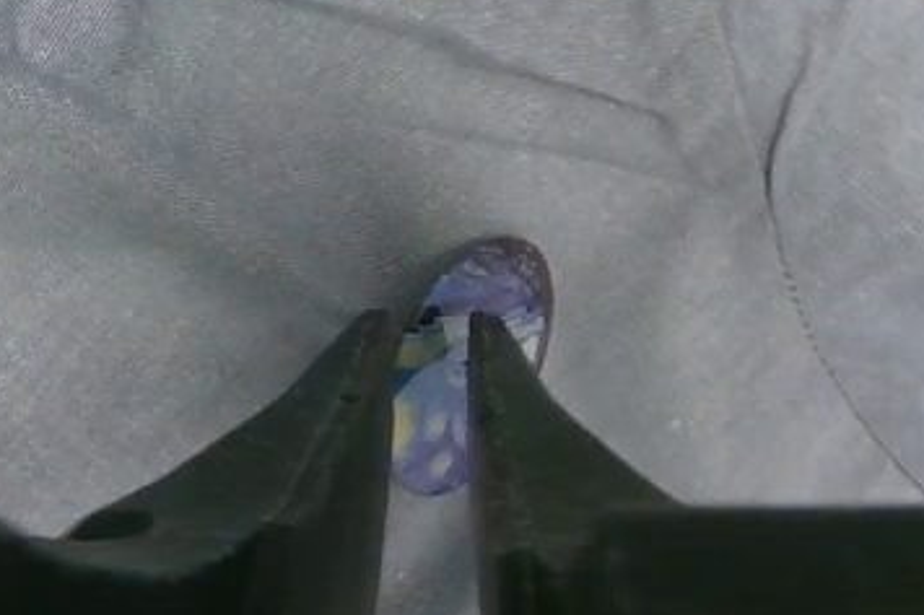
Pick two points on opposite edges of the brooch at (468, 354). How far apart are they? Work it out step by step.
True size ≈ 4.4 cm
Edges: (398, 481), (529, 246)
Apparent size = √((529 − 398)² + (481 − 246)²) = 269 px
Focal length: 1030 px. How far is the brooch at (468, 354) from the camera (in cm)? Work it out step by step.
Depth = focal length × true size ÷ apparent size = 1030 × 4.4 ÷ 269 = 16.8 cm
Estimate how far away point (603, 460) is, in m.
0.09
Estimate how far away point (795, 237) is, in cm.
19.9
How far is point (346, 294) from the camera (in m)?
0.16
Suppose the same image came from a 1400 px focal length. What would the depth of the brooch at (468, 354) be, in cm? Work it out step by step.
Depth = focal length × true size ÷ apparent size = 1400 × 4.4 ÷ 269 = 22.9 cm
